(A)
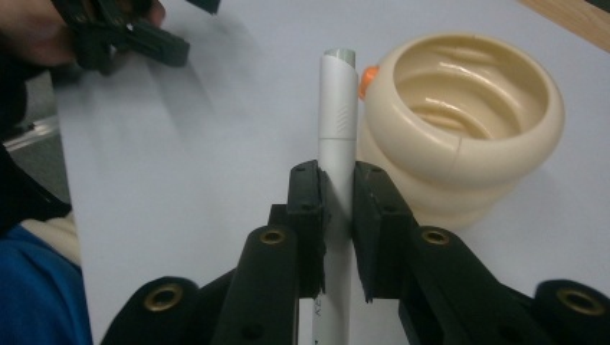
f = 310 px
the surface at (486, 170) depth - 5.8 in
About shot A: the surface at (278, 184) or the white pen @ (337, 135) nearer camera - The white pen @ (337, 135)
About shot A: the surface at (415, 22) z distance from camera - 13.7 in
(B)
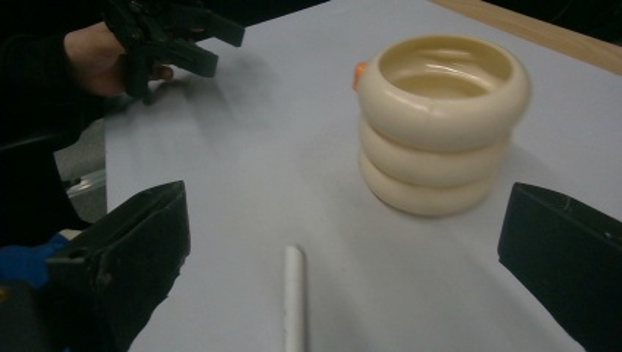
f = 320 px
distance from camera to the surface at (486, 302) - 7.6 in
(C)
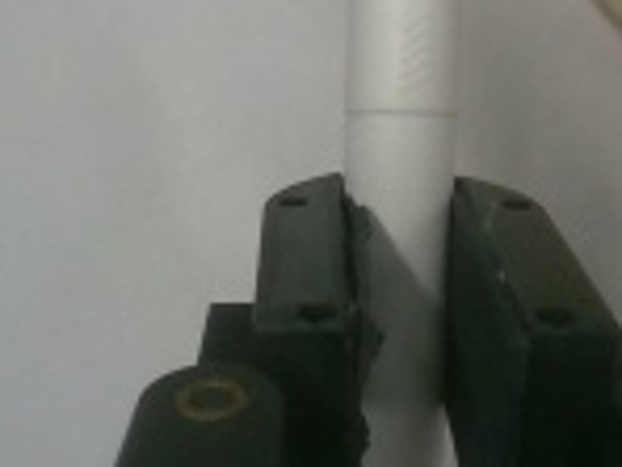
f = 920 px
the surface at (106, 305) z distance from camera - 7.0 in
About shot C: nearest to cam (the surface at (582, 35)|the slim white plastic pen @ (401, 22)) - The slim white plastic pen @ (401, 22)
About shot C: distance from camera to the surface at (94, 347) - 7.0 in
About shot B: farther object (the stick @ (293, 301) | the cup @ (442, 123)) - The stick
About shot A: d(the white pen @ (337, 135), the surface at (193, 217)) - 7.3 in
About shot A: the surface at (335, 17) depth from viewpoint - 14.2 in
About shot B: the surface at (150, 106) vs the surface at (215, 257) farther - The surface at (150, 106)
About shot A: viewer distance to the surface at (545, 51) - 12.4 in
